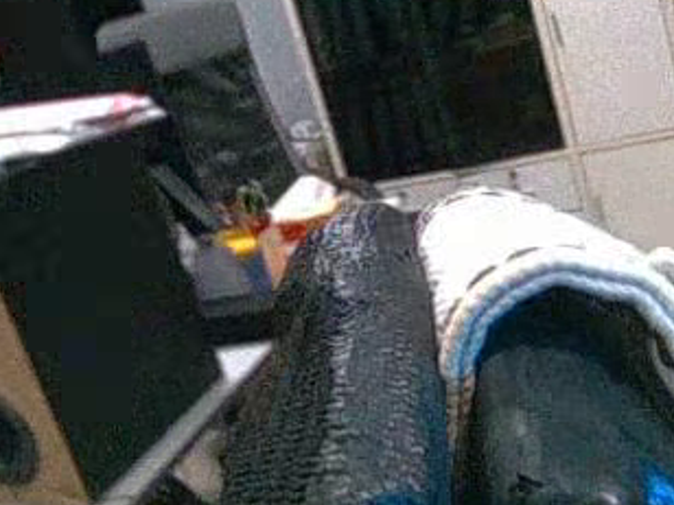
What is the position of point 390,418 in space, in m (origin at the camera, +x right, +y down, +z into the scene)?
(0.004, 0.012, 0.065)

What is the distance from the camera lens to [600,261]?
7.8cm

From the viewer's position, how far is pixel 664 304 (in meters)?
0.080

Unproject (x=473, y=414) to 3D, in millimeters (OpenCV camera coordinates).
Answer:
(11, 13, 72)

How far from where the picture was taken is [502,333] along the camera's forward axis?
0.076 metres

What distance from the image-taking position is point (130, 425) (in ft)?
3.371

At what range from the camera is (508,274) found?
0.077 m

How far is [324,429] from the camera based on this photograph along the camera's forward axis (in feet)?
0.214

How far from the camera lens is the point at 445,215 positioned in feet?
0.319

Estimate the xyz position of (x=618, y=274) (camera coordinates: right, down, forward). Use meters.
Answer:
(0.025, 0.002, 0.079)

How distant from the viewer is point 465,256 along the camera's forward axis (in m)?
0.082

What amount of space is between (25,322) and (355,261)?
0.905 metres

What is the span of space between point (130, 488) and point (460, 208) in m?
0.967

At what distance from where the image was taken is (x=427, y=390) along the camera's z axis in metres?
0.069

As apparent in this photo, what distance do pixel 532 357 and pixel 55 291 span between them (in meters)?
0.945
